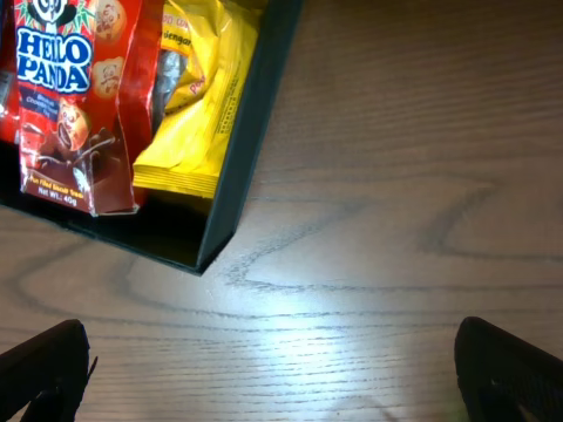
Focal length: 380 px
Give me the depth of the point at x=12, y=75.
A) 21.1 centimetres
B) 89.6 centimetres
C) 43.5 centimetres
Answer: A
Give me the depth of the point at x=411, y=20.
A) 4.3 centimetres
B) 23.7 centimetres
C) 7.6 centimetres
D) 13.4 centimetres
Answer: B
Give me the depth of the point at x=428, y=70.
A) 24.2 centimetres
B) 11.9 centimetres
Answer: A
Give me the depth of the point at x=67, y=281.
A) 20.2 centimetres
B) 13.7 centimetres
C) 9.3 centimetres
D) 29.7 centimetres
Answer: D
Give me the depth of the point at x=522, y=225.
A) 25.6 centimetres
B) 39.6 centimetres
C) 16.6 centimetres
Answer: A
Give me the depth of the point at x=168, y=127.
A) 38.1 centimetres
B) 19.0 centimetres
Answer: B
